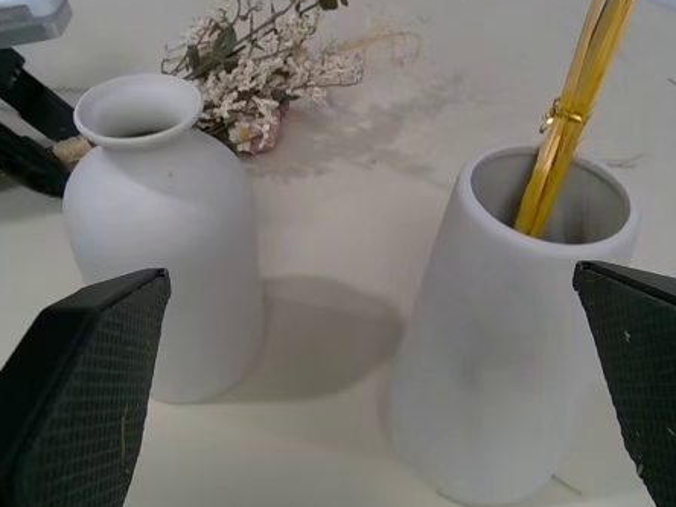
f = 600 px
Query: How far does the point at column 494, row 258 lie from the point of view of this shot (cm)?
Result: It's about 18.5 centimeters away.
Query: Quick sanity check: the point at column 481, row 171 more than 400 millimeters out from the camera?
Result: no
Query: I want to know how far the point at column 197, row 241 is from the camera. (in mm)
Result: Roughly 220 millimeters.
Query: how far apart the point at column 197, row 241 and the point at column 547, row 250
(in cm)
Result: Close to 12.1 centimeters.
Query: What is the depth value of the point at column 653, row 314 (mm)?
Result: It's about 81 millimeters away.
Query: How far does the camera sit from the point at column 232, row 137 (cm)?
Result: Approximately 39.5 centimeters.
